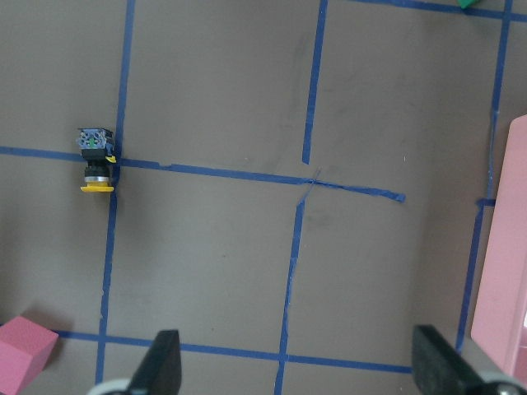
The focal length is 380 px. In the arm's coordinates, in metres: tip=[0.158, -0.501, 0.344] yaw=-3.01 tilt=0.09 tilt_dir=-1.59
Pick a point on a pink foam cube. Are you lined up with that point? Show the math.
Pink foam cube: at (26, 343)
Spot straight below the gripper: (273, 239)
Gap right in the picture: about -0.306 m
Gap up in the picture: about -0.118 m
Picture right, in the arm's axes = (cos(yaw), sin(yaw)) = (cos(-3.01), sin(-3.01)) = (-0.991, -0.131)
Picture up, in the arm's axes = (-sin(yaw), cos(yaw)) = (0.131, -0.991)
Move = gap right * picture right + gap up * picture up = -0.306 * (-0.991, -0.131) + (-0.118) * (0.131, -0.991) = (0.288, 0.157) m
Target = tip + move = (0.158, -0.501) + (0.288, 0.157) = (0.446, -0.344) m
Length of the move = sqrt(0.288^2 + 0.157^2) = 0.328 m
Lined up (within 0.02 m)? 0.328 >= 0.02, so no
